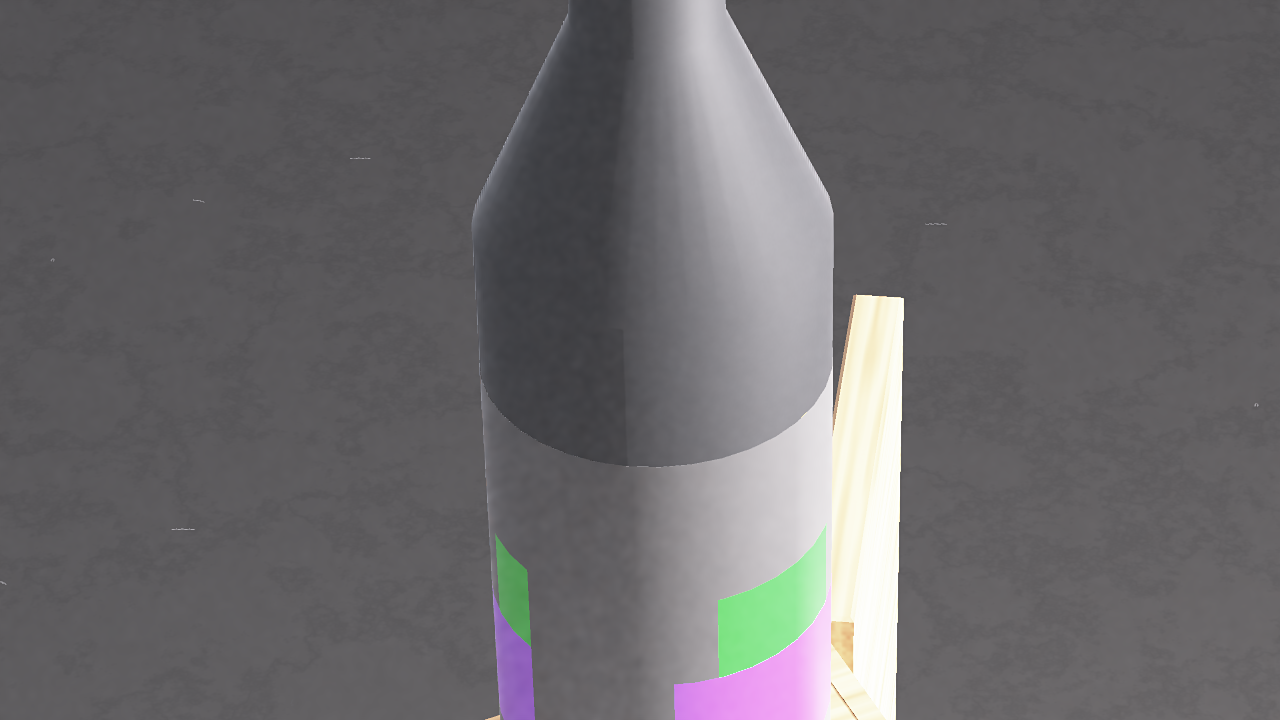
(1) between the surface at <424, 685> and the surface at <756, 107> which is further from camera
Solution: The surface at <424, 685>.
(2) between the surface at <691, 269> and the surface at <1189, 307> which is further from camera
Solution: The surface at <1189, 307>.
(3) Give the depth of the surface at <553, 660> relative to the camera. [centimeters]
Solution: 92.2 centimetres.
(4) Distance of the surface at <756, 107> relative to the surface at <553, 660>, in centimeters?
Solution: 14.0 centimetres.
(5) If I'm looking through this camera, how far away is the surface at <804, 655>, in centimeters?
Solution: 93.2 centimetres.
(6) Please verify whether the lens is less than 200 centimetres from the surface at <654, 333>.
Solution: Yes.
